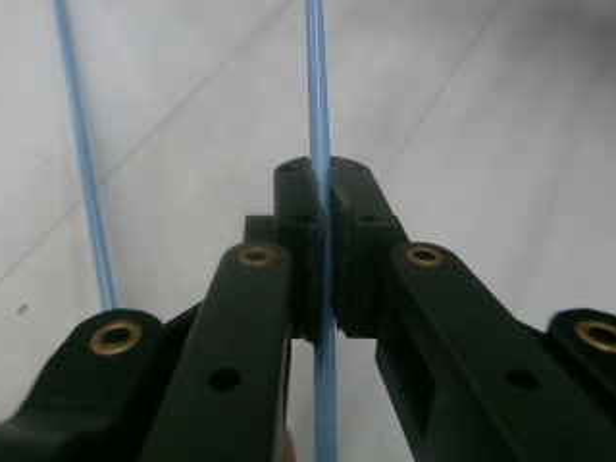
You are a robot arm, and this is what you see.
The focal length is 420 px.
Prompt: closer to camera: the point at column 260, row 68 or the point at column 299, row 397?
1: the point at column 299, row 397 2: the point at column 260, row 68
Response: 1: the point at column 299, row 397

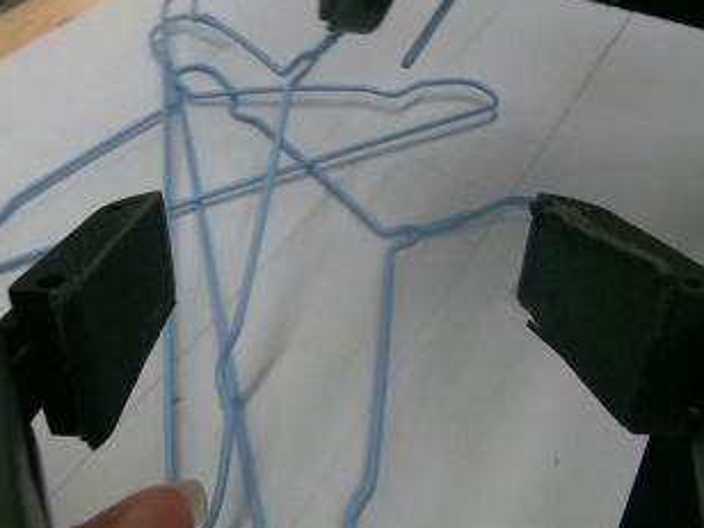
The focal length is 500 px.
Prompt: closer to camera: the point at column 350, row 309 or the point at column 700, row 156?
1: the point at column 350, row 309 2: the point at column 700, row 156
Response: 1: the point at column 350, row 309

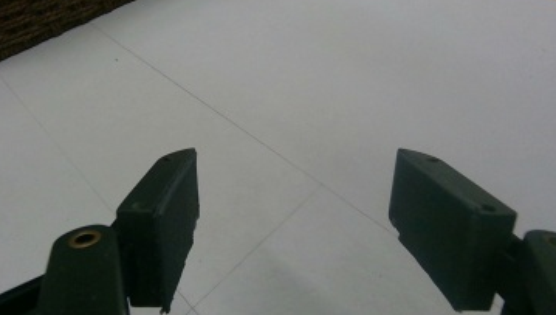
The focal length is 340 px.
Prompt: closer to camera: the point at column 223, row 59 or the point at column 107, row 309?
1: the point at column 223, row 59 2: the point at column 107, row 309
Response: 2: the point at column 107, row 309

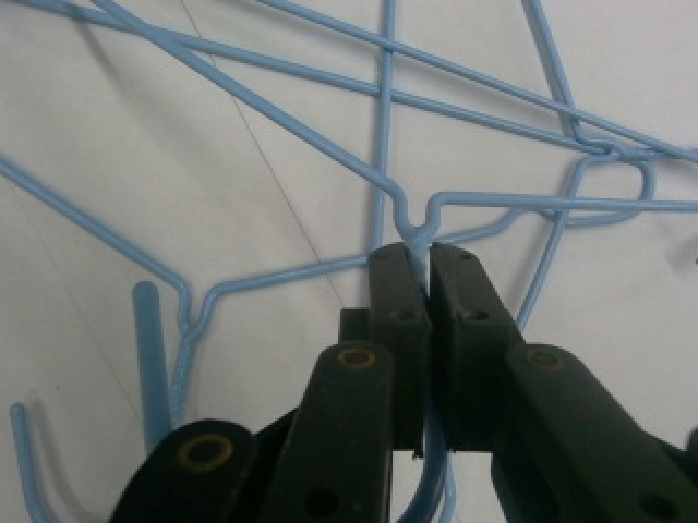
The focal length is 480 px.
Prompt: closer to camera: the point at column 456, row 94 or the point at column 524, row 399?
1: the point at column 456, row 94 2: the point at column 524, row 399
Response: 2: the point at column 524, row 399

